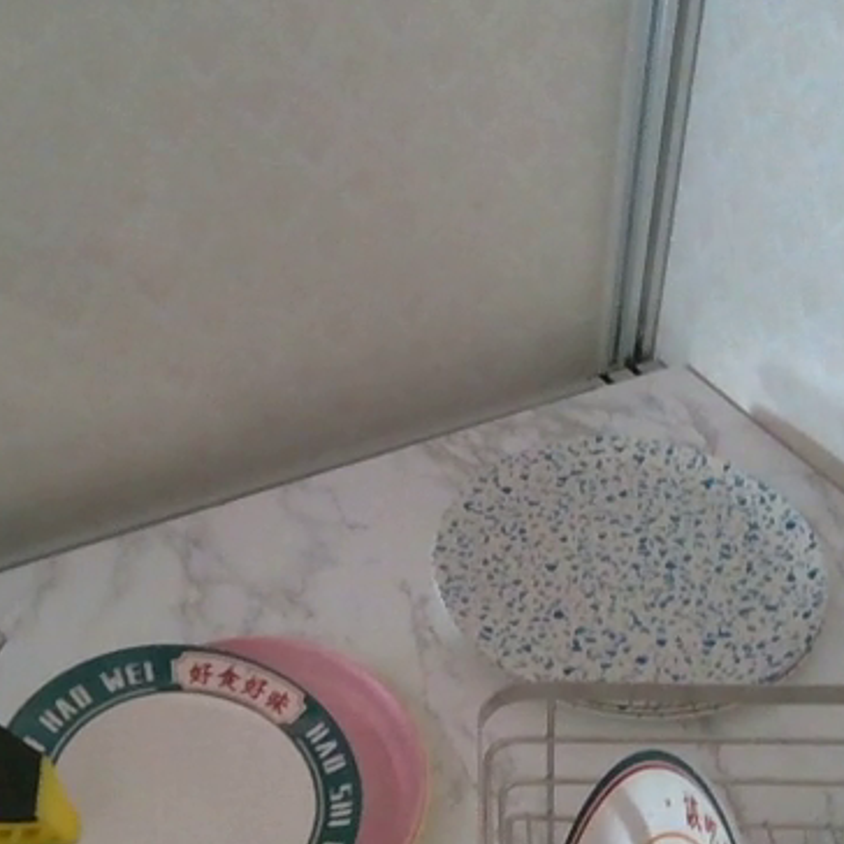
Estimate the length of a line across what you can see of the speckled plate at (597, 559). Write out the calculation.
True size ~ 25.2 cm
Edge pixels: (434, 556), (824, 562)
Apparent size = sqrt((824 - 434)**2 + (562 - 556)**2) = 390 px
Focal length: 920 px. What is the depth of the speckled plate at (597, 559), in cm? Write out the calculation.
Distance = focal length * true size / apparent size = 920 * 25.2 / 390 = 59.4 cm
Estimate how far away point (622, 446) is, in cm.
69.3
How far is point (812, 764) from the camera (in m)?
0.51
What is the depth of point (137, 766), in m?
0.48
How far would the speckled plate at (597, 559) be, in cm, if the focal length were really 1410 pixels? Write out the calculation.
Distance = focal length * true size / apparent size = 1410 * 25.2 / 390 = 91.1 cm
